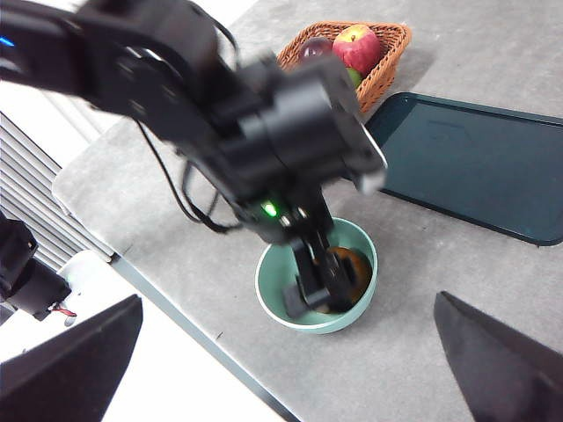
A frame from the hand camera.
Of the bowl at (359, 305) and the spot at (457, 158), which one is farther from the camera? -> spot at (457, 158)
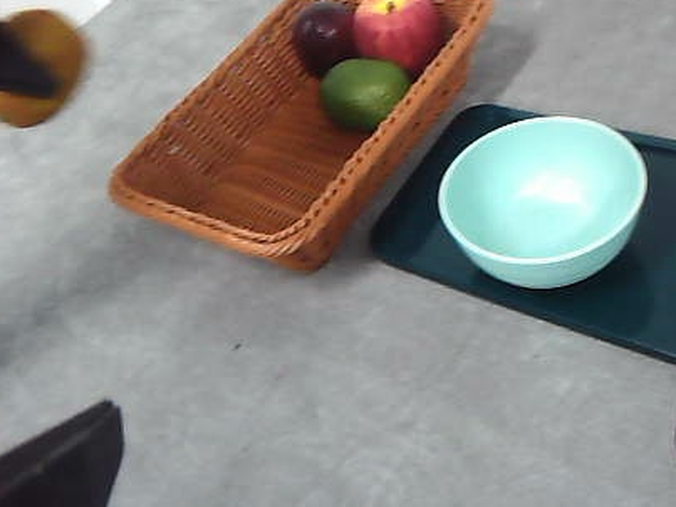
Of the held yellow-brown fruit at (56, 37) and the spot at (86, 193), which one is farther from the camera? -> spot at (86, 193)
